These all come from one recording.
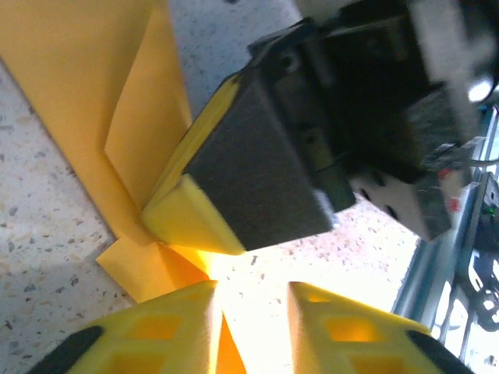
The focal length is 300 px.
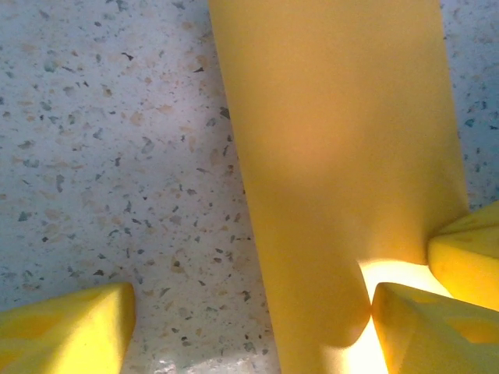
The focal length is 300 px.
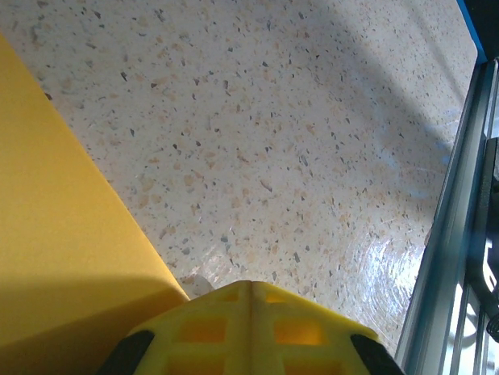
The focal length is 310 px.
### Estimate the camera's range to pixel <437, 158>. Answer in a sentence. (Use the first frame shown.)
Looking through the camera, pixel <437, 158> is about 3.0 inches away.

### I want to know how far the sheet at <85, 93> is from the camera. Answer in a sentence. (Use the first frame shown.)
Seen from the camera, the sheet at <85, 93> lies at a depth of 4.9 inches.

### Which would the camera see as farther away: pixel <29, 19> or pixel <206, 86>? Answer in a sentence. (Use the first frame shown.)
As for pixel <29, 19> and pixel <206, 86>, the farther away is pixel <206, 86>.

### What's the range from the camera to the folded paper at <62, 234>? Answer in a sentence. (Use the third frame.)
The range from the camera to the folded paper at <62, 234> is 2.9 inches.

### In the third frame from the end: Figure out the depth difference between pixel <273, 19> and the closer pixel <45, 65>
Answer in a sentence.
The difference in camera distance, pixel <273, 19> minus pixel <45, 65>, is 3.8 inches.

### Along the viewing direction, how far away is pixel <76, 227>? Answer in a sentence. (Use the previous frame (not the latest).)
Measured from the camera, pixel <76, 227> is 3.6 inches away.

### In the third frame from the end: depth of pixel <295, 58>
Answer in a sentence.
The estimated depth of pixel <295, 58> from the camera is 3.5 inches.

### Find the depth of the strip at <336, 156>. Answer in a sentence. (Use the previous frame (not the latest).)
The depth of the strip at <336, 156> is 4.0 inches.

